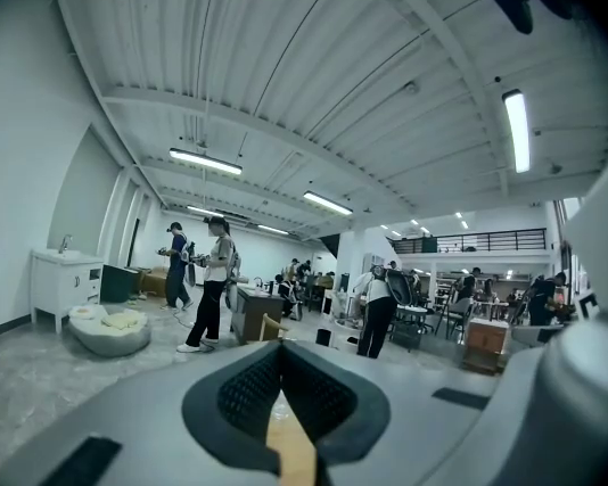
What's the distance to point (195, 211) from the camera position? Approx. 4708 mm
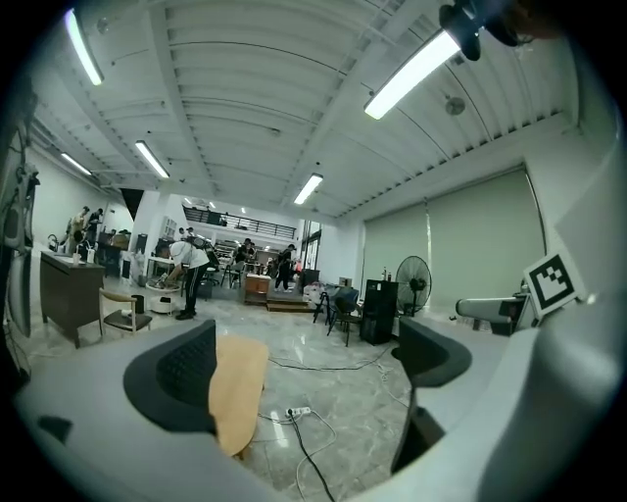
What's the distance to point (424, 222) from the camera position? Approx. 2338 mm
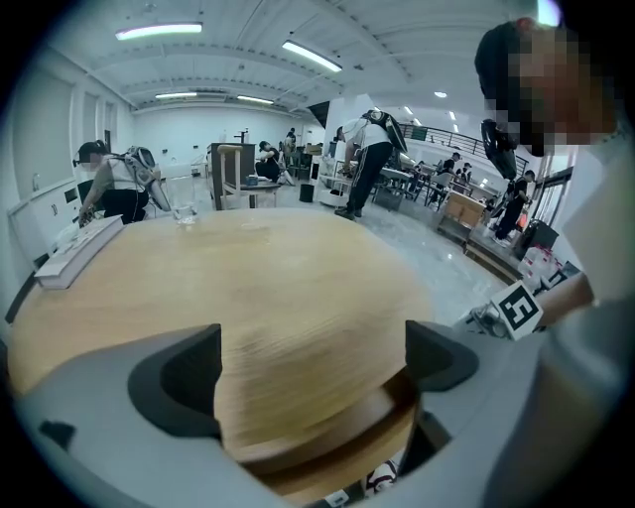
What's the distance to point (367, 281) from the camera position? Approx. 243 mm
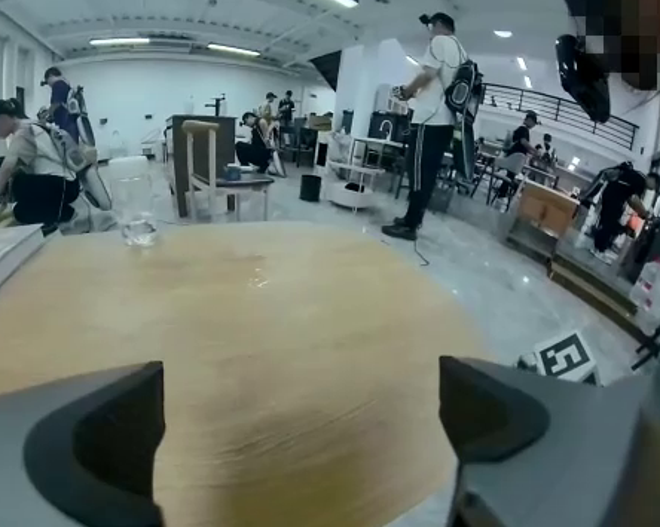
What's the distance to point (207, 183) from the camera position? Approx. 923 mm
